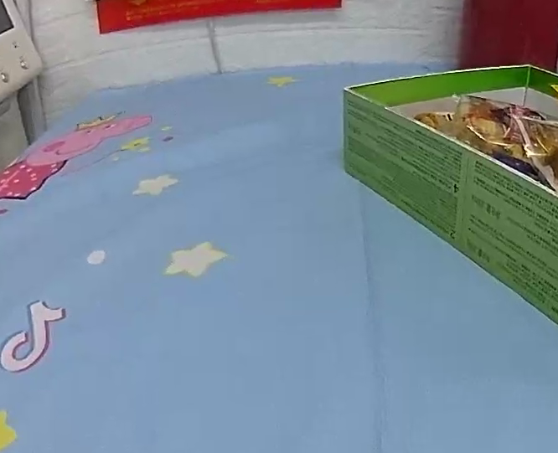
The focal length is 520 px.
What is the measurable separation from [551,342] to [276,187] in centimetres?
24.0

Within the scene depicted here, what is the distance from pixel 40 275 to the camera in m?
0.345

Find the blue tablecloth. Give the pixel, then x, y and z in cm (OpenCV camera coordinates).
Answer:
(269, 351), at (-0.6, 6.1, 25.1)

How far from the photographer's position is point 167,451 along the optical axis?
0.207m

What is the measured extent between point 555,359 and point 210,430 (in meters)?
0.168

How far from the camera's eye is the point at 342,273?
29.8cm

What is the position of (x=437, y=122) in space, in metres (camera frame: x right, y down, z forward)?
(0.115, -0.081, 0.372)

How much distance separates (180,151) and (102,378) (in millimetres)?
283

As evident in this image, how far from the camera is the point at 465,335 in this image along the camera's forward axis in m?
0.241

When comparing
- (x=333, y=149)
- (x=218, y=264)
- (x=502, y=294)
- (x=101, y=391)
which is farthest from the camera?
(x=333, y=149)

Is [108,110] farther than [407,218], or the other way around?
[108,110]

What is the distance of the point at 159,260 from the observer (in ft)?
1.098

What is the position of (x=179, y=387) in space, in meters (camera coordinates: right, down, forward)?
(-0.050, 0.074, 0.238)

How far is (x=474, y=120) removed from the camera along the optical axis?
306mm

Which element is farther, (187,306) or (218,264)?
(218,264)

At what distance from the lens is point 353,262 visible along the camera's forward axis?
1.002 feet

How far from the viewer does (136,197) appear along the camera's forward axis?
0.422m

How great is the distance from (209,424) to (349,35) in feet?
2.057
